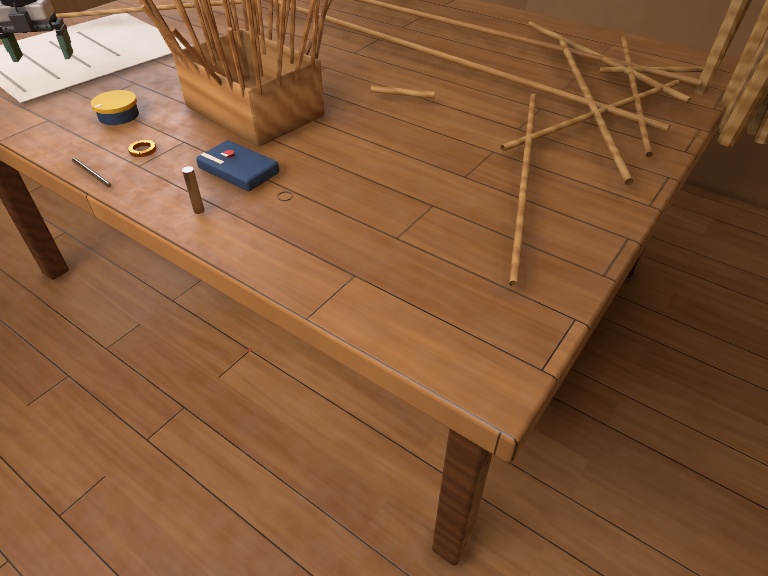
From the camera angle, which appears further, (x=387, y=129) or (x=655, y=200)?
(x=387, y=129)

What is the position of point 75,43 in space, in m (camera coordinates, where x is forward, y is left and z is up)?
(1.629, 0.880, 0.698)

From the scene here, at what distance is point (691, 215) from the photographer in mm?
2281

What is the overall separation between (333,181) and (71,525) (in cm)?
105.9

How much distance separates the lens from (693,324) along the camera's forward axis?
186.1 centimetres

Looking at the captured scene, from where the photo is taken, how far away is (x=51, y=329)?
1.85 metres

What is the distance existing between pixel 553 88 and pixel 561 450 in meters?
0.93

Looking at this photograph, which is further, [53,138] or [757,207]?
[757,207]

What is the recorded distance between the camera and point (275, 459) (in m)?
1.51

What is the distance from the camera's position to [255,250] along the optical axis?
0.99 m

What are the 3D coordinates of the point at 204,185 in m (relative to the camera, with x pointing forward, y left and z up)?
(1.131, 0.356, 0.203)

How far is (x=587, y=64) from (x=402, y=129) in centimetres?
61.9

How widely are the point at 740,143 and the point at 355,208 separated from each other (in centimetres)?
189.6

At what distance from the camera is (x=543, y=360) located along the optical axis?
81.5 cm

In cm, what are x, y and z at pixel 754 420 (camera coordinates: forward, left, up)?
(160.0, -103.9, -37.2)

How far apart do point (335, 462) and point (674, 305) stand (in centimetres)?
124.8

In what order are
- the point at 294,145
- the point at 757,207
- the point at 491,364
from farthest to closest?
the point at 757,207 → the point at 294,145 → the point at 491,364

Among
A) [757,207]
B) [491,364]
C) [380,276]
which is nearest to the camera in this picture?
[491,364]

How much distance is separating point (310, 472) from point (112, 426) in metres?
0.58

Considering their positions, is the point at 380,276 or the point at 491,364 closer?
the point at 491,364

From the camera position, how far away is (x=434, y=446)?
5.060ft

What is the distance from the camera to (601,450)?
1.53m

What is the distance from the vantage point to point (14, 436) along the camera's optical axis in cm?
156.5
